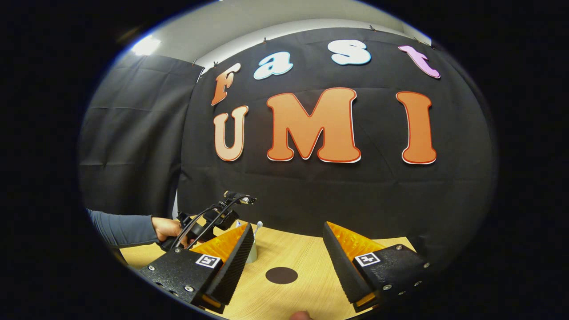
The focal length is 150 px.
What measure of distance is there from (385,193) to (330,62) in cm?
61.4

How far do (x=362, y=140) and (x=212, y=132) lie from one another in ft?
2.704

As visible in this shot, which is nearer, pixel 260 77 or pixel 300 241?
pixel 300 241

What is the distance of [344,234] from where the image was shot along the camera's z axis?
0.109m

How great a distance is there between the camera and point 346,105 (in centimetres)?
41.5

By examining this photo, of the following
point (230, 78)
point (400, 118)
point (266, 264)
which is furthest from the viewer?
point (230, 78)

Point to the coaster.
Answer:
(282, 276)

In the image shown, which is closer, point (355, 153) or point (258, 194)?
point (355, 153)

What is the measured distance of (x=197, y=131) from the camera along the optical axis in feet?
2.701

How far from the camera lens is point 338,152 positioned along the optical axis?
0.445m

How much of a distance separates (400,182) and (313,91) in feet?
1.590

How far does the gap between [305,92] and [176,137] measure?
0.908 metres

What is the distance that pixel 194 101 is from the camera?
0.838 m

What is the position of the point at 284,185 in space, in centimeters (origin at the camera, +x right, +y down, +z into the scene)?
(-0.7, 9.4, 56.6)

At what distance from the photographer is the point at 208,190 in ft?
2.692

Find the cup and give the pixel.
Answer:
(252, 254)

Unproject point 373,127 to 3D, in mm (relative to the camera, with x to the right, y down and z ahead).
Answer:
(279, -133, 382)

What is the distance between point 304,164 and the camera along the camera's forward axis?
512 millimetres

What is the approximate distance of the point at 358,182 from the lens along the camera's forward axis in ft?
1.411
